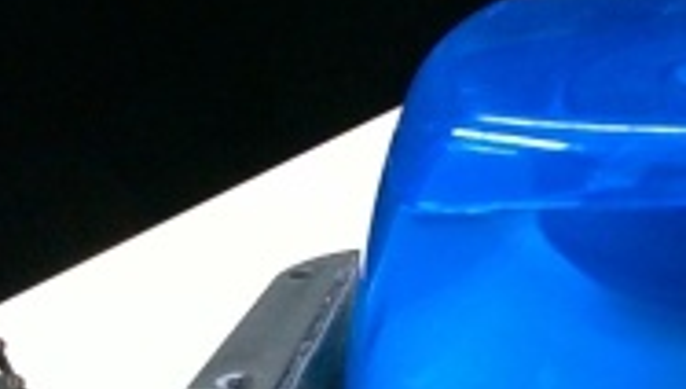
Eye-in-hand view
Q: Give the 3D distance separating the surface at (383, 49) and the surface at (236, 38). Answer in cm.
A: 22.7 cm.
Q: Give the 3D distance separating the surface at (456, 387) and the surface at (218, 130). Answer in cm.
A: 109.6 cm.
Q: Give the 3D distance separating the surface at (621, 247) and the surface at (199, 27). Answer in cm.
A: 106.3 cm.
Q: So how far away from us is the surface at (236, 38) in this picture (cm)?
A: 110.8 cm.
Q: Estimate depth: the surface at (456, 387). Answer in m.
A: 0.066 m.
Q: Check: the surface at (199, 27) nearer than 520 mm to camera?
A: No.
